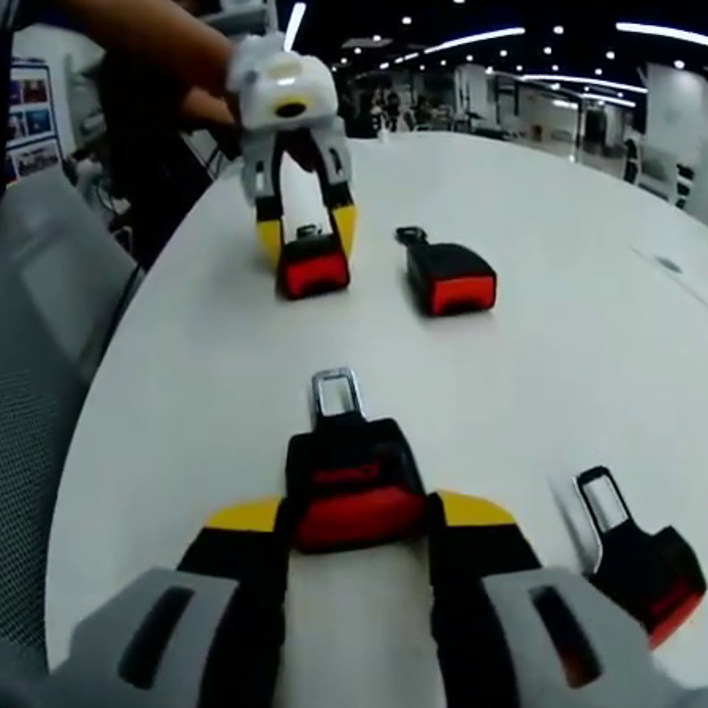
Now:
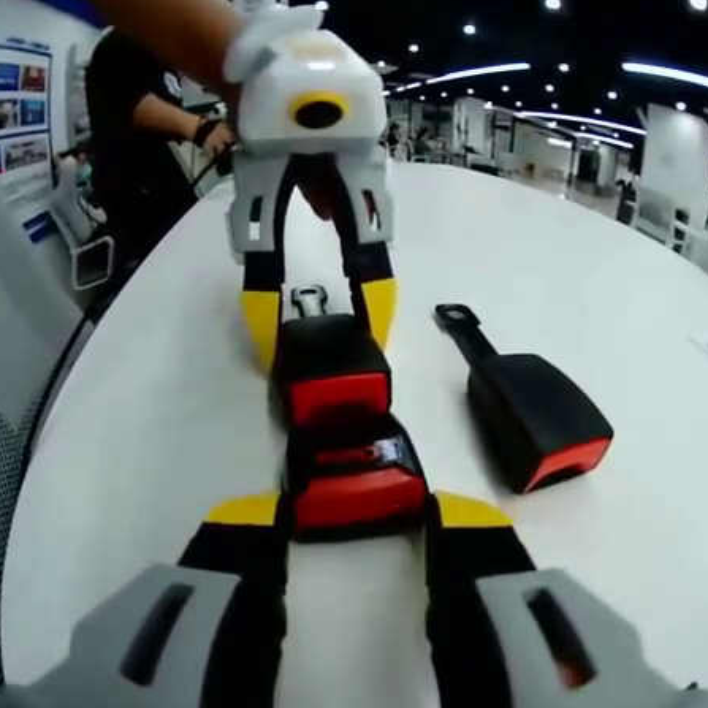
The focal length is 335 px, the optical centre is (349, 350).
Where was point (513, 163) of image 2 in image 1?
[519, 127]
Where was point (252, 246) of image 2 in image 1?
[259, 193]
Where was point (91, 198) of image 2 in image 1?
[112, 191]
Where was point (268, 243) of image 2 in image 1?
[269, 190]
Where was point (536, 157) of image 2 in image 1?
[542, 120]
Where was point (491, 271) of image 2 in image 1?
[452, 208]
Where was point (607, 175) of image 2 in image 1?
[615, 135]
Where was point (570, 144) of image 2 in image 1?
[576, 106]
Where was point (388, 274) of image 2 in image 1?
[350, 203]
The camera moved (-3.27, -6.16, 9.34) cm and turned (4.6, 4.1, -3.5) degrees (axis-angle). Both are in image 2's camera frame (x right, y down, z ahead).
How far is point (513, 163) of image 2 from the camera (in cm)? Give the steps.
Same point in image 1: (519, 127)
Lens distortion: too large to triangulate
Depth ≈ 487.6 cm
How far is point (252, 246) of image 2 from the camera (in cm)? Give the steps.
Same point in image 1: (259, 193)
Lens distortion: too large to triangulate
Depth ≈ 17.1 cm
